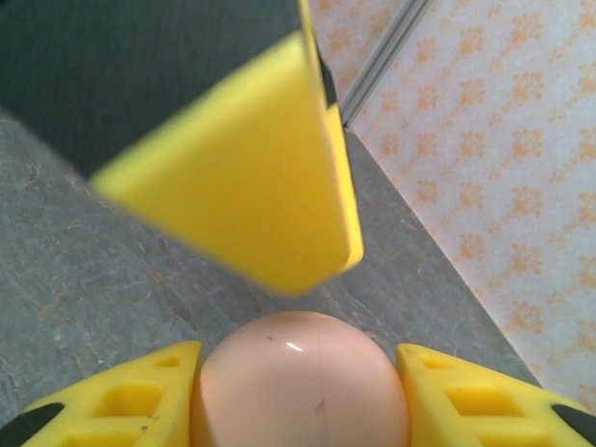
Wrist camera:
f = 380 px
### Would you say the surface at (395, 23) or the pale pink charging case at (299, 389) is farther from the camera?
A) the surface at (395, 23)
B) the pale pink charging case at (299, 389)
A

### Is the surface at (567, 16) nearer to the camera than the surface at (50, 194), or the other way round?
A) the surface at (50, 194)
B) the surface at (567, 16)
A

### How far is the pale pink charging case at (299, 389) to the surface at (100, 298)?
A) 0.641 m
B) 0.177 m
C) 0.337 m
C

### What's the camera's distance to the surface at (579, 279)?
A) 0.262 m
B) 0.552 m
B

